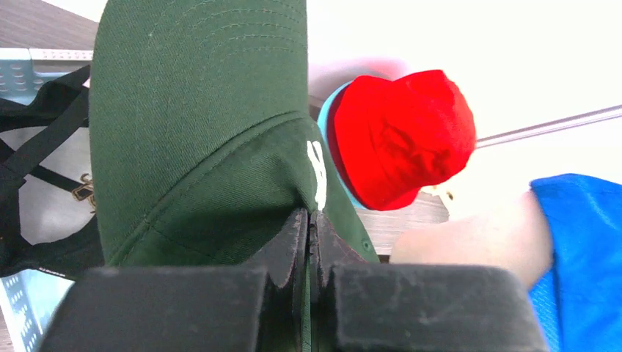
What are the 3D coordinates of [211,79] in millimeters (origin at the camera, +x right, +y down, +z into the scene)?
(-37, -37, 118)

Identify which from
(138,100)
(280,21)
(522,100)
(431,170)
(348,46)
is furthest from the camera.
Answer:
(522,100)

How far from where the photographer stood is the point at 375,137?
0.444 m

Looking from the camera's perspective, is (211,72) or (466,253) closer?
(211,72)

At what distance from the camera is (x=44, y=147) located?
0.259 meters

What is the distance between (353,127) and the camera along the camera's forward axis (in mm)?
458

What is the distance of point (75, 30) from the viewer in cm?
38.6

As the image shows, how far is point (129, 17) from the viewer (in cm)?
10.8

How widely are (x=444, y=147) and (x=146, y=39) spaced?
0.376 metres

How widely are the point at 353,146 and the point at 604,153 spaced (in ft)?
1.954

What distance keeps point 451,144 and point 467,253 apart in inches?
6.66

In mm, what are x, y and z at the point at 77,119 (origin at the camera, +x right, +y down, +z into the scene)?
(-203, -51, 273)

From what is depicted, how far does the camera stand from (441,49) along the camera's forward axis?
489 mm

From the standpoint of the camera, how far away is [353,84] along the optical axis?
0.495 metres

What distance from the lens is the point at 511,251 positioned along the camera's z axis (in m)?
0.255

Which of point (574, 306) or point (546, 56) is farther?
point (546, 56)

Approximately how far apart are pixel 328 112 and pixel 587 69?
457mm

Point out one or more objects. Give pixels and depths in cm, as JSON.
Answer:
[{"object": "red bucket hat", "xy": [403, 136], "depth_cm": 42.0}]
